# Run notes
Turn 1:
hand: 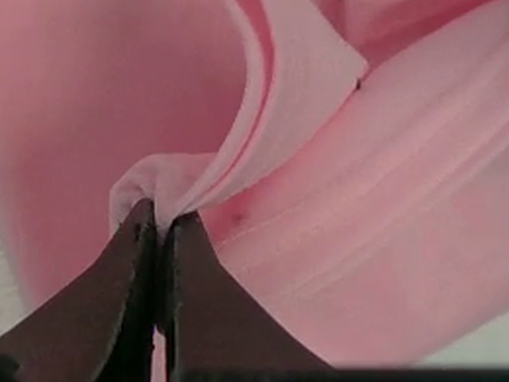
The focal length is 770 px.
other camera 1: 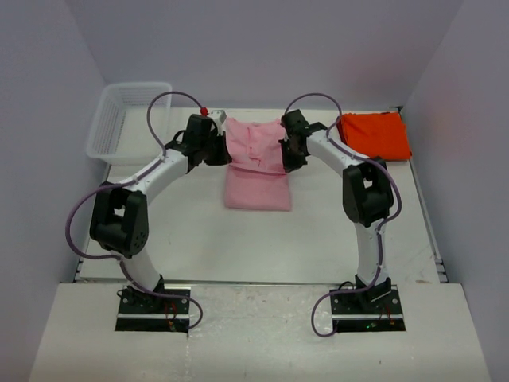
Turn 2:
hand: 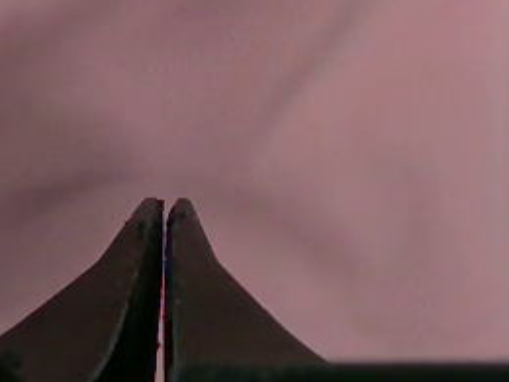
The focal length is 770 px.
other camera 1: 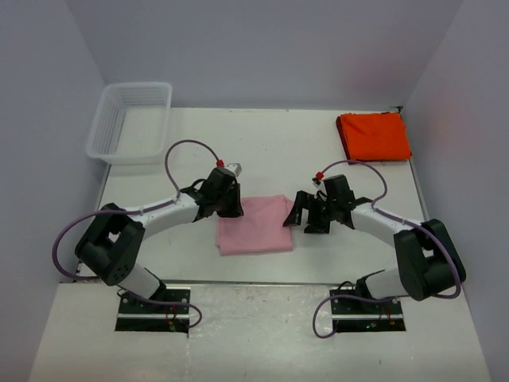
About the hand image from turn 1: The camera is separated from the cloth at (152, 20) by two hundred forty-six millimetres.
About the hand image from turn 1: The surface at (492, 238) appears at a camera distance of three hundred thirty-three millimetres.
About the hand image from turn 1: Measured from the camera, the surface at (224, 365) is seventy-nine millimetres away.
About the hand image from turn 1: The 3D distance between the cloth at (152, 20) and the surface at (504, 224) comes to one hundred eighty millimetres.
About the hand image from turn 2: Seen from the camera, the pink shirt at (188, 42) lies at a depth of one hundred fifty-eight millimetres.
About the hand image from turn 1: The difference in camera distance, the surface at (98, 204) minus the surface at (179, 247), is one hundred thirty-one millimetres.
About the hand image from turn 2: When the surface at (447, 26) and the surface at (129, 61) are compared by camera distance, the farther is the surface at (447, 26).
